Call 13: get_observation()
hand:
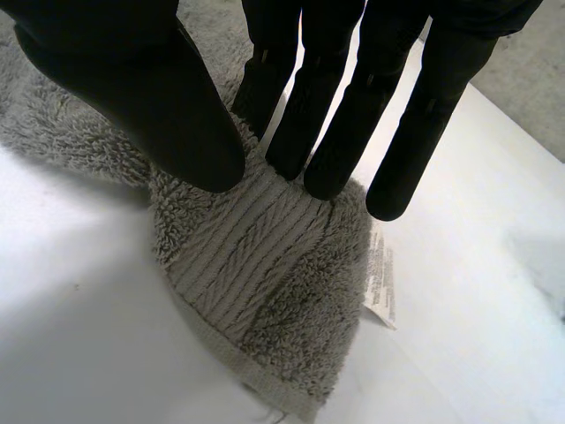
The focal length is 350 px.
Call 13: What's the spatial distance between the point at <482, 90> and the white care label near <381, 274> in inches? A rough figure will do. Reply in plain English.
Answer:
Measured in 3D, the distance from the point at <482, 90> to the white care label near <381, 274> is 21 inches.
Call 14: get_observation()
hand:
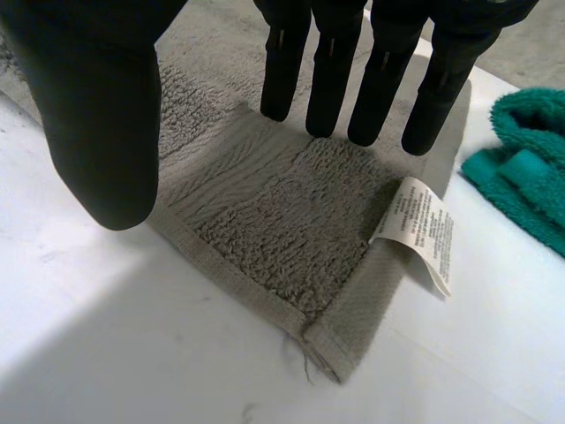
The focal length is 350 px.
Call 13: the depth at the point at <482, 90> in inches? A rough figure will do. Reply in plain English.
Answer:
In camera coordinates, the point at <482, 90> has a depth of 23 inches.
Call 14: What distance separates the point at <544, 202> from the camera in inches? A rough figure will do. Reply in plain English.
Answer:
The distance between the lens and the point at <544, 202> is 7 inches.
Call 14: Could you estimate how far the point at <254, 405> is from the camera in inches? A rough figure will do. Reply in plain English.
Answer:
The picture puts the point at <254, 405> at a depth of 4 inches.
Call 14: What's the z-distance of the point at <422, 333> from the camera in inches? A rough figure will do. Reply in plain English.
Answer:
The z-distance from the camera to the point at <422, 333> is 5 inches.
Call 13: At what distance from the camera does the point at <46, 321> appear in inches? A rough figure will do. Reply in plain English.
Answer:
The estimated depth of the point at <46, 321> from the camera is 4 inches.
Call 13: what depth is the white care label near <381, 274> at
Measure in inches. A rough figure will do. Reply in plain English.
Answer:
The depth at the white care label near <381, 274> is 8 inches.
